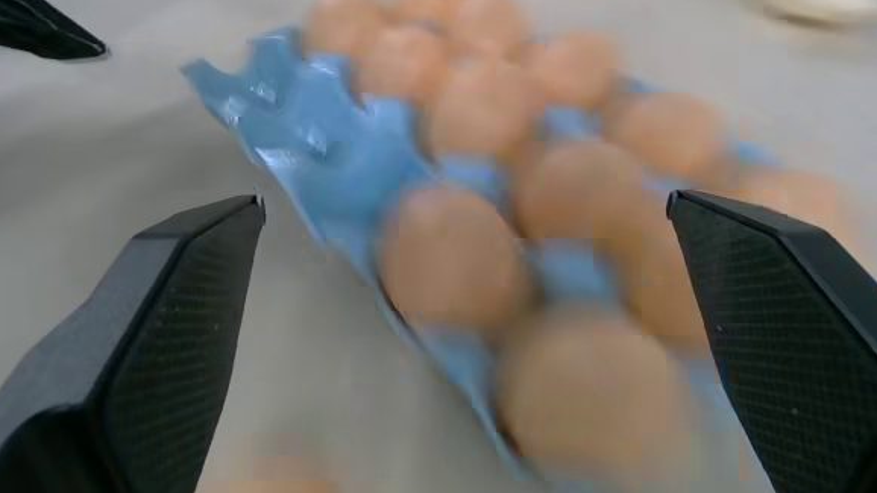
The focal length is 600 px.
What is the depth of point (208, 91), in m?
0.248
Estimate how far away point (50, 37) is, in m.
0.223
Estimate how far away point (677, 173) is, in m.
0.207
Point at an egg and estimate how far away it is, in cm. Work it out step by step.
Position in the image: (449, 260)
Edge pixels: (380, 245), (527, 271)
Apparent span = √((527 - 380)² + (271 - 245)²) = 149 px
True span ≈ 4.2 cm
Distance from the camera = focal length × true span / apparent span = 600 × 4.2 / 149 = 16.9 cm
